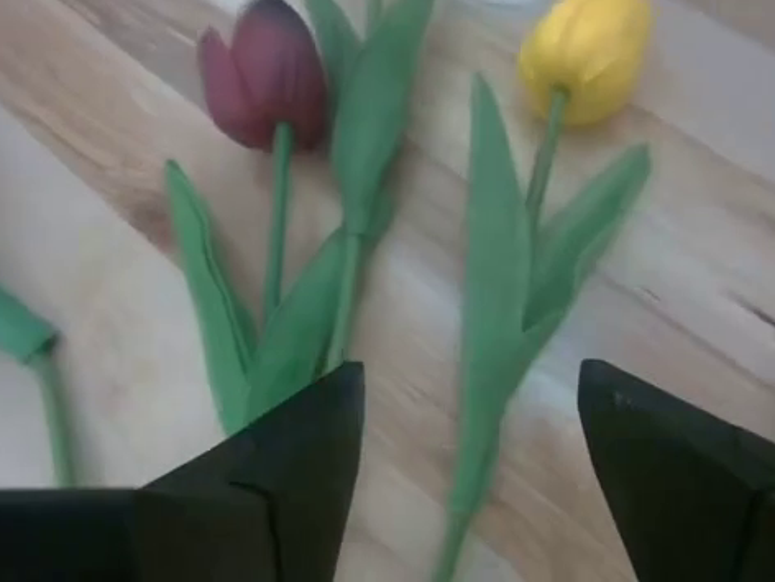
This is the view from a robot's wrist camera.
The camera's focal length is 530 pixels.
Operator: Estimate how much forward motion is left before the fingertips come level with the yellow tulip at pixel (x=588, y=51). Use inches.
Robot: Looks like 2.4 in.
Operator: Please report the up or down distance, in the wrist camera image, between the gripper's pointing line and the yellow tulip at pixel (x=588, y=51). Use inches.
Robot: Offset is 2.6 in up.
Operator: Estimate how far the yellow tulip at pixel (x=588, y=51) sits to the left or right of the gripper tips. Use inches.
Robot: Approximately 1.3 in right.
